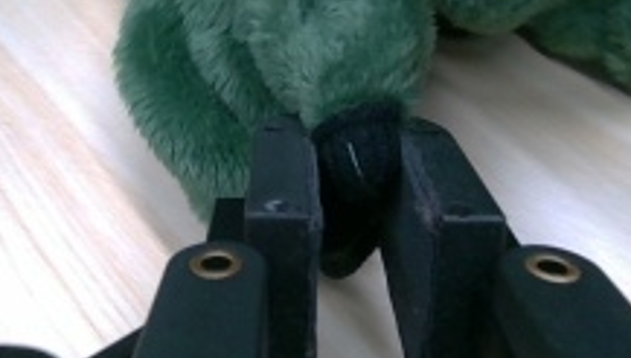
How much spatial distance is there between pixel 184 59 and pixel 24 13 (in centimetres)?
8.3

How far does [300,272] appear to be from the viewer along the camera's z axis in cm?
7.2

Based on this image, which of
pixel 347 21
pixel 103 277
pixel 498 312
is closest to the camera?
pixel 498 312

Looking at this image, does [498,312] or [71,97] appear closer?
[498,312]

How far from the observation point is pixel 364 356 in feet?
0.401

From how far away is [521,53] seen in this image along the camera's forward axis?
14.9cm

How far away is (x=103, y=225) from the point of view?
0.135 meters

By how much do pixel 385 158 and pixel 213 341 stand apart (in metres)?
0.039

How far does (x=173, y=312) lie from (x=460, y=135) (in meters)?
0.095

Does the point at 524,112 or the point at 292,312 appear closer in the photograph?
the point at 292,312

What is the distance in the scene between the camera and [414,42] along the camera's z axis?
97 millimetres

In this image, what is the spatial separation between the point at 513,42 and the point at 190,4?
0.272ft

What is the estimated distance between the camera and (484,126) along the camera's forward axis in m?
0.142

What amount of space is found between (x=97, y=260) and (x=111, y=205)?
1.2 centimetres

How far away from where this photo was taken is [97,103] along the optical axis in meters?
0.148

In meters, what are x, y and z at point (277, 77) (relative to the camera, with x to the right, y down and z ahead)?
(-0.006, -0.016, 0.096)

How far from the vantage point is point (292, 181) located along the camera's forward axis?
7.7cm

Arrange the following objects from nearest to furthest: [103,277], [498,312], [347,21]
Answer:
1. [498,312]
2. [347,21]
3. [103,277]

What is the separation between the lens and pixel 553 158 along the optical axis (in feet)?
0.451

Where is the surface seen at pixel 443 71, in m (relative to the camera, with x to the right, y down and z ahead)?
(0.030, -0.025, 0.148)

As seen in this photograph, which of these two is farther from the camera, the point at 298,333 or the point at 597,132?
the point at 597,132

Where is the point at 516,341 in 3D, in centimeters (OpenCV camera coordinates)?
(1.9, 1.6, 6.4)

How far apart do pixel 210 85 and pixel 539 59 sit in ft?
0.277
